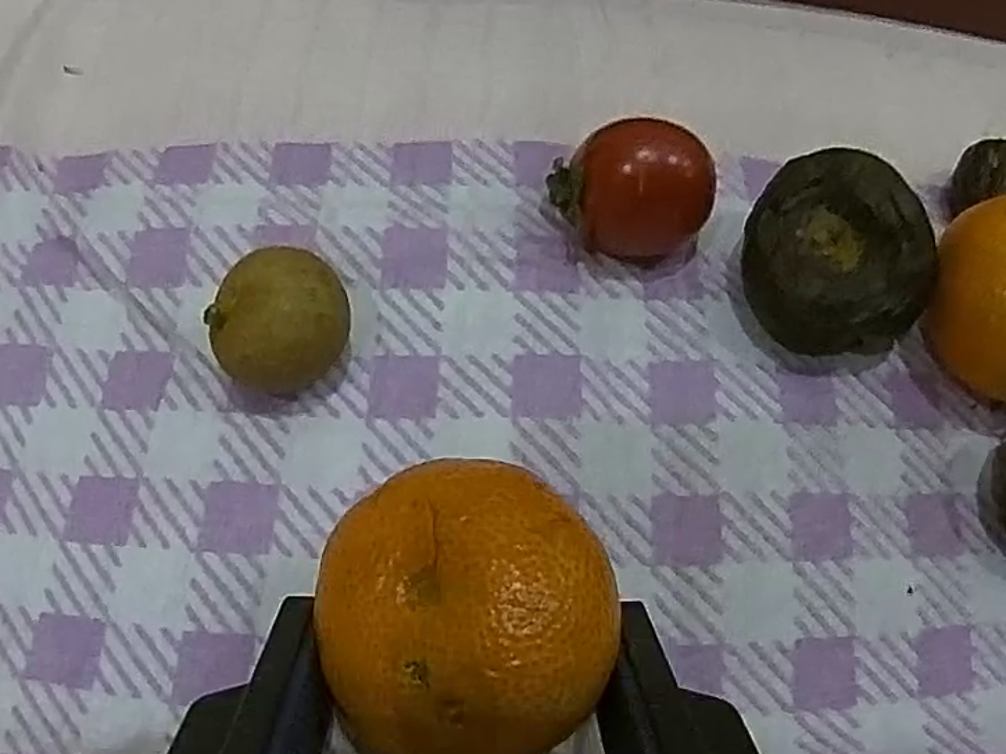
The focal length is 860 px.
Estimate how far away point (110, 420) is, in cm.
14.9
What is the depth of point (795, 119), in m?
0.19
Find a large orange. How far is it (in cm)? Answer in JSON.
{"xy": [466, 596], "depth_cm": 9.8}
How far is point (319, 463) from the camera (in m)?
0.15
